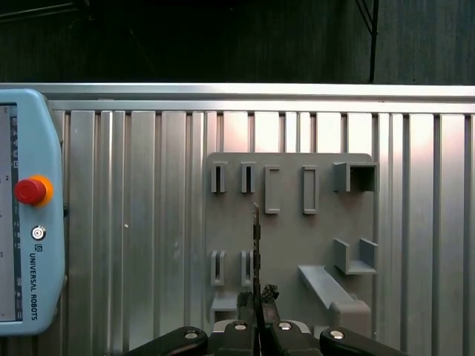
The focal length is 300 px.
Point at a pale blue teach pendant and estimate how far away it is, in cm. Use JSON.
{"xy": [21, 244], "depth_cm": 34.2}
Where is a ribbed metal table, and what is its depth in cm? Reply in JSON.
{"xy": [148, 222], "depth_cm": 37.4}
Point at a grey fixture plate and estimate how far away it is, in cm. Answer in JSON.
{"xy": [297, 244], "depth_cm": 36.6}
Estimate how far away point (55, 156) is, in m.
0.343
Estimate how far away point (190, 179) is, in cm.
37.3
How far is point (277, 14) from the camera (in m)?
1.195
